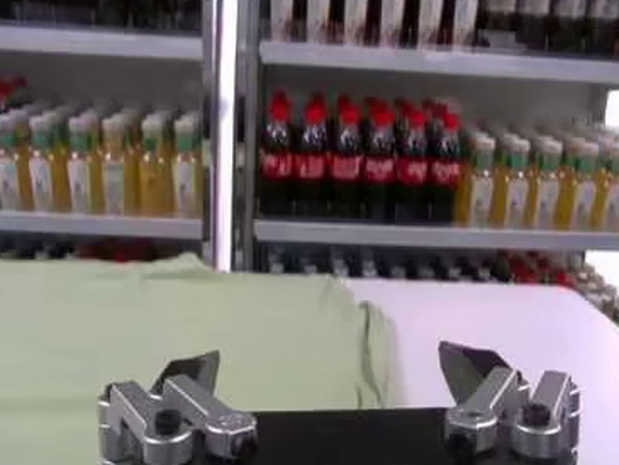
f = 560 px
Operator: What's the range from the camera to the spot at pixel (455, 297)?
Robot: 543 millimetres
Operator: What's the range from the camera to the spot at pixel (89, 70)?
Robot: 1074 millimetres
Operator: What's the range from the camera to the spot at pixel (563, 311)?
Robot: 527 millimetres
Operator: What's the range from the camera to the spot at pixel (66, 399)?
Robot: 376 millimetres
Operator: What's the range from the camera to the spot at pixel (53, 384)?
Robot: 391 millimetres
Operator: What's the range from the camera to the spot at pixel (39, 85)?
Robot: 1076 millimetres
